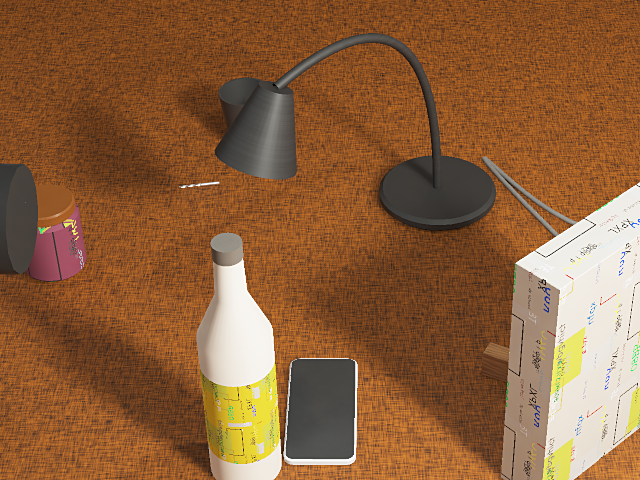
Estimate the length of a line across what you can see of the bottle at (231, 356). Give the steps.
Real span: about 7.3 cm
Edge pixels: (199, 359), (273, 354)
Span in pixels = sqrt((273 - 199)^2 + (359 - 354)^2) = 74 px
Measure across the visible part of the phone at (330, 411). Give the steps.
Real span: about 7.7 cm
Edge pixels: (287, 411), (356, 412)
Span in pixels = sqrt((356 - 287)^2 + (412 - 411)^2) = 69 px
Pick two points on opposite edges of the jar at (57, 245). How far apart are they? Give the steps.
Real span: about 11.6 cm
Edge pixels: (53, 281), (65, 188)
Span in pixels = sqrt((65 - 53)^2 + (281 - 188)^2) = 94 px
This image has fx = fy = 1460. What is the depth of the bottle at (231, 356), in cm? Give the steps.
Distance = focal length * real span / span in pixels = 1460 * 7.3 / 74 = 144.0 cm
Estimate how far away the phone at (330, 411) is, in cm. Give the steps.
Distance = focal length * real span / span in pixels = 1460 * 7.7 / 69 = 162.9 cm
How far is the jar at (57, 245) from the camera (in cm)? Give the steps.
Distance = focal length * real span / span in pixels = 1460 * 11.6 / 94 = 180.2 cm
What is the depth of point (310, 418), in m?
1.60
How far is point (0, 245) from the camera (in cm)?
119.2
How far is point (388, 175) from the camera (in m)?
1.93
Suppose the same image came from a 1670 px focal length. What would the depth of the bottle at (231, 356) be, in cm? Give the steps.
Distance = focal length * real span / span in pixels = 1670 * 7.3 / 74 = 164.7 cm
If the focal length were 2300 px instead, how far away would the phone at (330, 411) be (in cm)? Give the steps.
Distance = focal length * real span / span in pixels = 2300 * 7.7 / 69 = 256.7 cm
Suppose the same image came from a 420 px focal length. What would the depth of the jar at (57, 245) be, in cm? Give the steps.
Distance = focal length * real span / span in pixels = 420 * 11.6 / 94 = 51.8 cm
